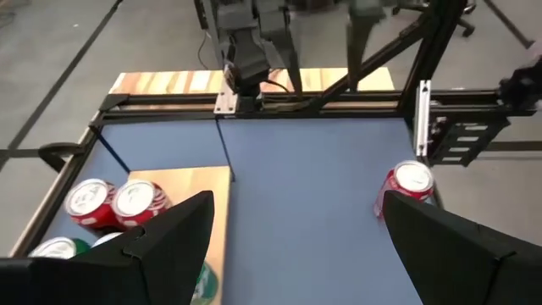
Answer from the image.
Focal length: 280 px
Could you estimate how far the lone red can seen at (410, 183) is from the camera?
around 39.3cm
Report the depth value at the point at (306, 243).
around 47.1cm
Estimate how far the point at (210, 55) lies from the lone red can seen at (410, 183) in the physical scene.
around 222.6cm
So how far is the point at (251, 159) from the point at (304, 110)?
around 17.5cm
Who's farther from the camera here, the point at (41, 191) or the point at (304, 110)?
the point at (41, 191)
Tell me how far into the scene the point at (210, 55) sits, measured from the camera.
around 230.3cm
